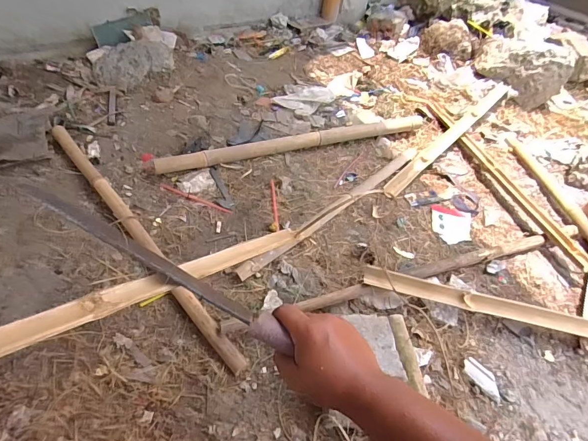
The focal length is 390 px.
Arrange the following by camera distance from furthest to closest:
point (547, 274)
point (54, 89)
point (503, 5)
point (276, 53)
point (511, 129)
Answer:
point (503, 5) → point (276, 53) → point (511, 129) → point (54, 89) → point (547, 274)

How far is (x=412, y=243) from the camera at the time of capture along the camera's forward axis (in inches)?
41.97

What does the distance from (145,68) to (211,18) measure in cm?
52.7

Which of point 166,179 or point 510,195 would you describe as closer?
point 166,179

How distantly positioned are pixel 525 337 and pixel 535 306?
0.107m

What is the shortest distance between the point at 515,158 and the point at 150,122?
1.257m

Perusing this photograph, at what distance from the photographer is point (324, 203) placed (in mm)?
1113

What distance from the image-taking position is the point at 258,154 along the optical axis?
1196 millimetres

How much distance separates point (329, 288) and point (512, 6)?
195.5 cm

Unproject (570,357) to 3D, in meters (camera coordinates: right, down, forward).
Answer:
(0.612, 0.304, 0.903)

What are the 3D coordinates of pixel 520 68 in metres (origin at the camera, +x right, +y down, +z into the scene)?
(0.878, -0.592, 1.573)

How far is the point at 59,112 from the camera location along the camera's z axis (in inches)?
48.39

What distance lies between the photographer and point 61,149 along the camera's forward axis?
42.95 inches

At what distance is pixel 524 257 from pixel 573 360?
0.928 feet

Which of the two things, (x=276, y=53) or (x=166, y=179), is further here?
(x=276, y=53)

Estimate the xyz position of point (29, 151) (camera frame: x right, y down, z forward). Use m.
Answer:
(-0.757, -0.196, 1.061)

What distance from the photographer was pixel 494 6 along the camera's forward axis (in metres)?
1.810

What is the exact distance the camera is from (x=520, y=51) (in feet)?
5.084

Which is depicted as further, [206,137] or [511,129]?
[511,129]

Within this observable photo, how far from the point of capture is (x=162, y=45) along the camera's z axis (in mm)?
1444

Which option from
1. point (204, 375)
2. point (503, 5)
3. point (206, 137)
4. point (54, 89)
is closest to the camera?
point (204, 375)

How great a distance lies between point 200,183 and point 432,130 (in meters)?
0.868

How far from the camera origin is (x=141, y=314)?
835 millimetres
